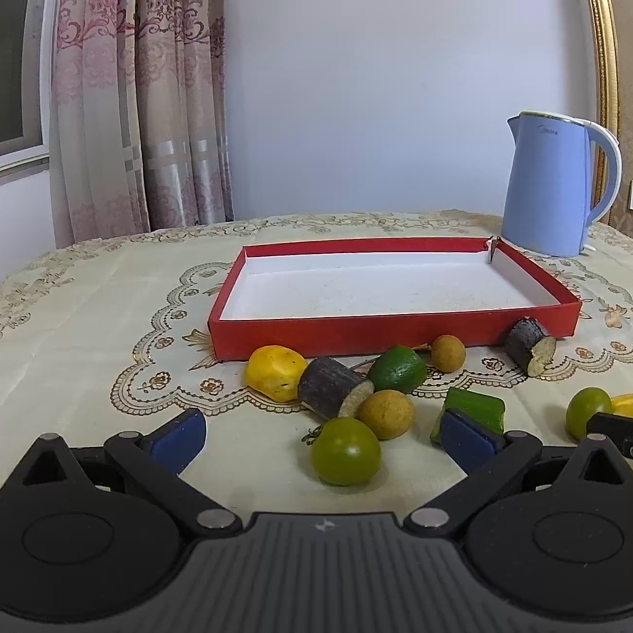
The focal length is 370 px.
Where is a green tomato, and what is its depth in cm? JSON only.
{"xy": [346, 451], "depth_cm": 16.4}
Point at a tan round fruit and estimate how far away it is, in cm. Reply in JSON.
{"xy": [387, 412], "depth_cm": 19.4}
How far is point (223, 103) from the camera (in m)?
1.133
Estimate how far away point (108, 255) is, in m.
0.515
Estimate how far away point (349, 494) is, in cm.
16.9
